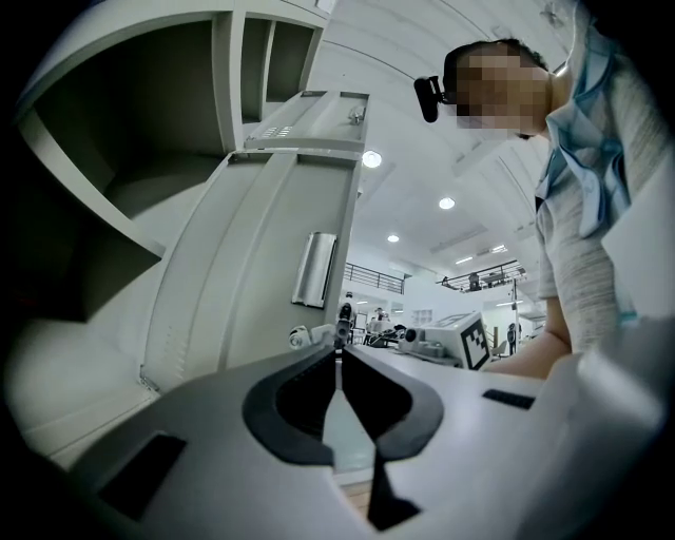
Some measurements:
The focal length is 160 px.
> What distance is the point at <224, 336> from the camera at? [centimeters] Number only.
14.2
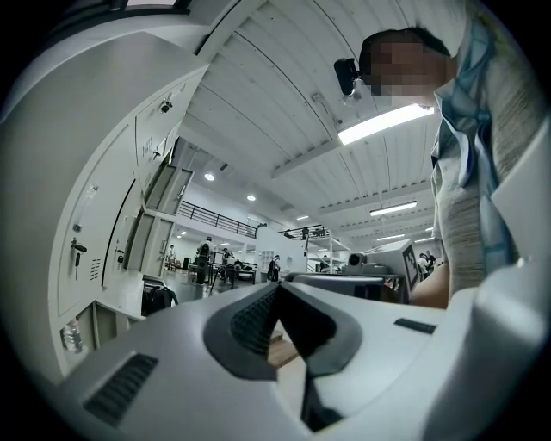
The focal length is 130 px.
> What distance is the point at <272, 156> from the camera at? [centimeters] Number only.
204.9
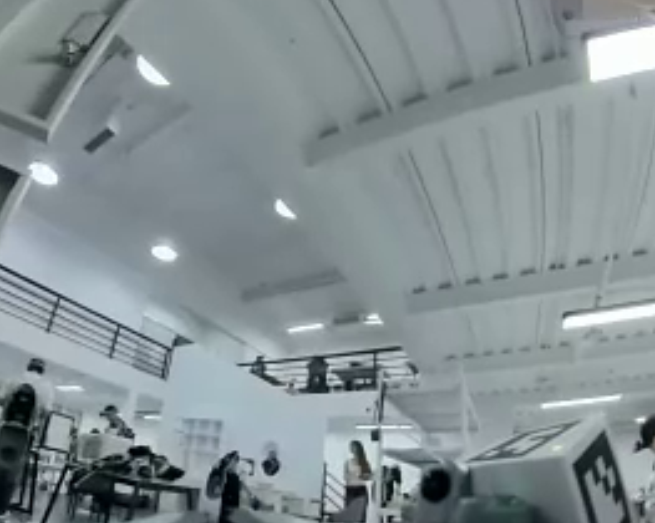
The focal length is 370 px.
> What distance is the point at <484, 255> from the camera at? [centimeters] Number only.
306.9
